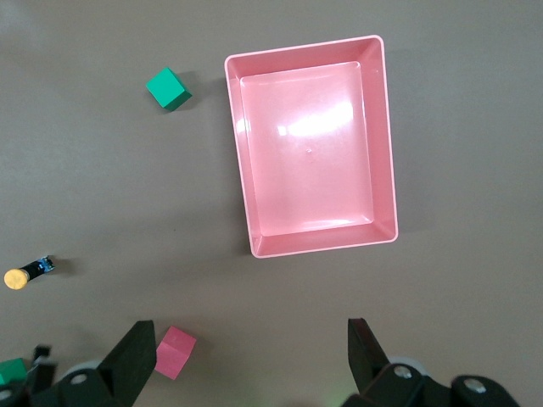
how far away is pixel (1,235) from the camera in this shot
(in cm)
64.7
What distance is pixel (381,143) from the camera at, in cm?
54.3
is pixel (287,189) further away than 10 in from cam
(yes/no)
yes
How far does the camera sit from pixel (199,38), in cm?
58.3
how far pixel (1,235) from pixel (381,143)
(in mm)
746
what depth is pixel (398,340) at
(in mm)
671
